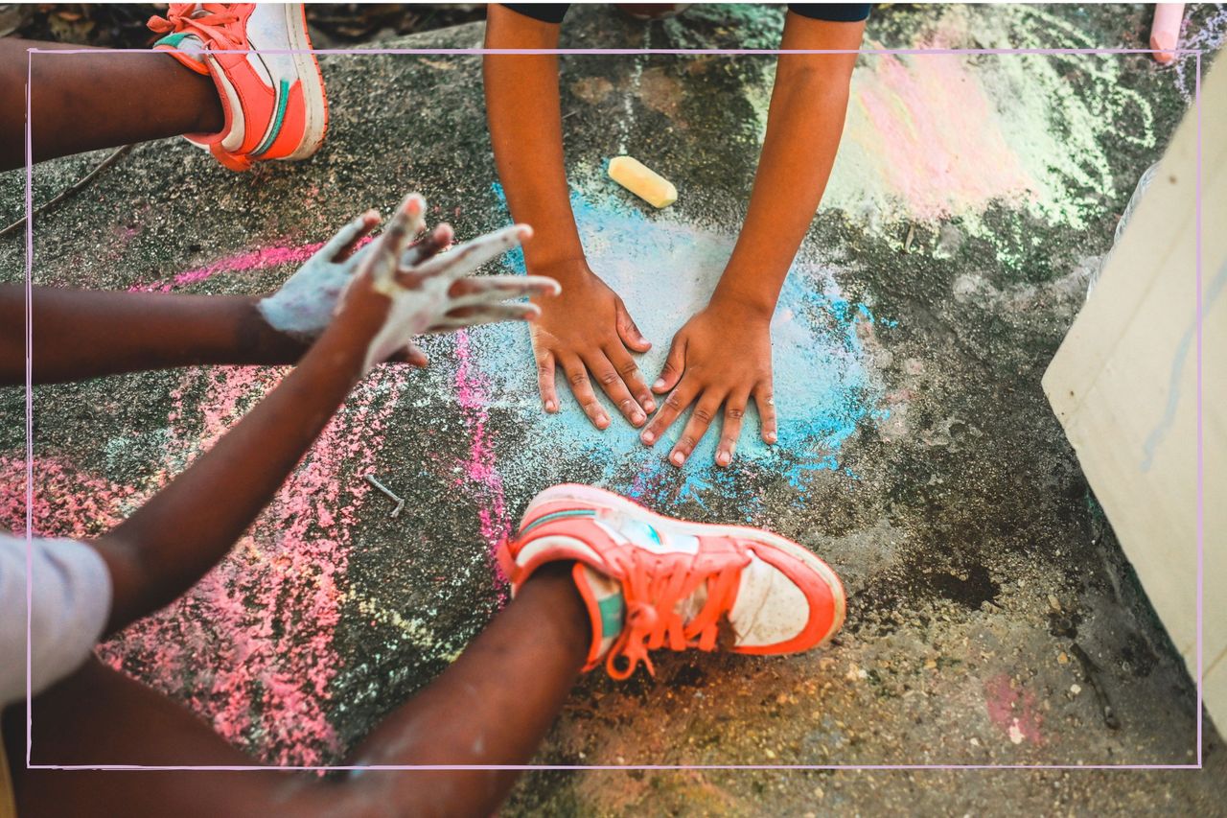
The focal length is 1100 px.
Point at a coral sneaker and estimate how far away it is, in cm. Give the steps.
Position in the image: (675, 578)
Endpoints: (503, 545), (842, 620)
Apparent size = √((842 - 503)² + (620 - 545)²) = 347 px
Real size ≈ 23.0 cm
Depth = focal length · real size / apparent size = 1100 · 23.0 / 347 = 72.9 cm
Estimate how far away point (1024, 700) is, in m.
0.750
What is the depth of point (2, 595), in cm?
57.1
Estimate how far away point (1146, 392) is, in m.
0.731
